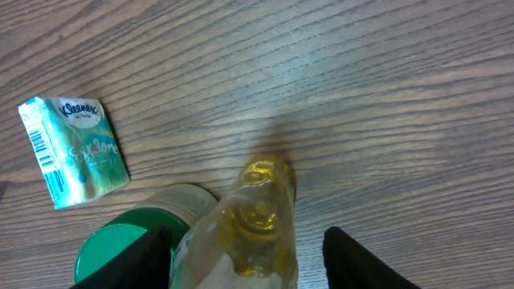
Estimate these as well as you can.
- Would a gripper entering from the left border of the photo reach the tissue pack at pixel (72, 148) sooner than one entering from the right border?
= yes
- If only the left half of the picture were kept, would the green-lidded jar at pixel (103, 247) be cropped out?
= no
- If the wrist camera were remounted upside down, on which side of the gripper would the tissue pack at pixel (72, 148) show up in its photos, left or right?
= right
- To slip past the green-lidded jar at pixel (103, 247) without contact, should the gripper travel along the left or right part of the frame?
= right
